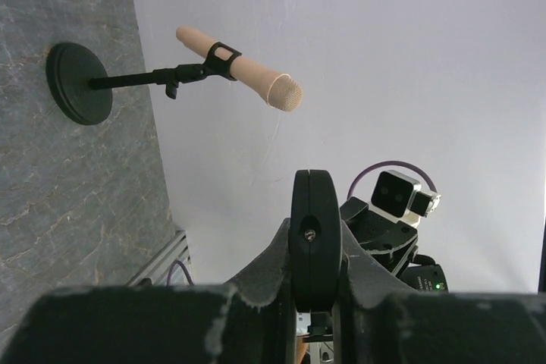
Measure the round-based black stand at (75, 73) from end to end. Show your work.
Real size ≈ 11.3 cm
Opposite edges: (67, 42), (90, 124)
Size in the image = sqrt((90 - 67)^2 + (124 - 42)^2) = 85 px
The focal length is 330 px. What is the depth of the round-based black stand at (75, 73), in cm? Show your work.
Depth = focal length * real size / size in the image = 330 * 11.3 / 85 = 43.9 cm
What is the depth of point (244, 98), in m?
0.748
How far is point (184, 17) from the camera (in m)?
0.703
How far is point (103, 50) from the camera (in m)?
0.545
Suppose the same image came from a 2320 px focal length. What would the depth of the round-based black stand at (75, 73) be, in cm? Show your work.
Depth = focal length * real size / size in the image = 2320 * 11.3 / 85 = 308.4 cm
